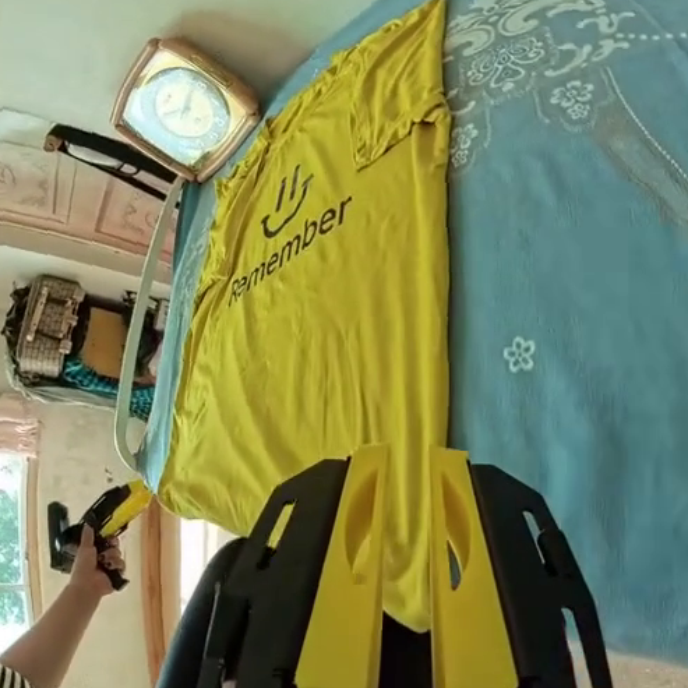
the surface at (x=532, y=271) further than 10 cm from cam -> yes
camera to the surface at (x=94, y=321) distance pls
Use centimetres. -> 210.9 cm
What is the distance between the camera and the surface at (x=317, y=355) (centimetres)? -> 39.6 cm
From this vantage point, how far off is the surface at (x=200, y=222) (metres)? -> 1.000 m
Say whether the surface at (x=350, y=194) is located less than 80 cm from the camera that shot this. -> yes
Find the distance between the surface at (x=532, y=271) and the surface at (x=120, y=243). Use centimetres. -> 207.3 cm
